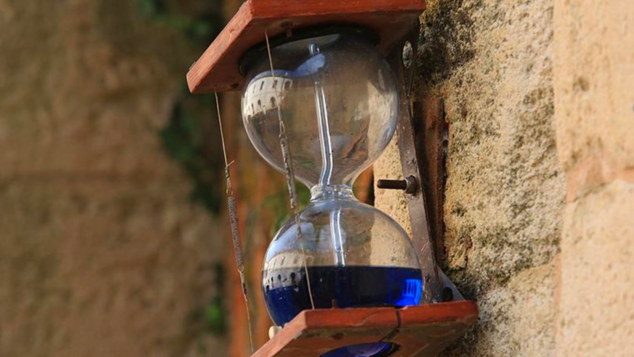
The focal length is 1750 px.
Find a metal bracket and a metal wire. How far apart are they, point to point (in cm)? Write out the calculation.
Metal bracket: pixel (419, 167), depth ≈ 208.9 cm
Metal wire: pixel (289, 173), depth ≈ 195.1 cm
Offset in the image plane ≈ 15.3 cm
Depth offset = 208.9 - 195.1 = 13.8 cm
Distance = √(offset in the image plane² + depth offset²) = √(15.3² + 13.8²) = 20.6 cm
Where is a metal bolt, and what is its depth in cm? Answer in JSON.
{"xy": [400, 184], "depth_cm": 209.2}
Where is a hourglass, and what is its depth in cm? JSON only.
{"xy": [327, 163], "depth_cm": 198.2}
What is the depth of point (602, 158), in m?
1.746
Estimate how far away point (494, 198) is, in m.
1.943
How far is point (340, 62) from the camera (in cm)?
198.7
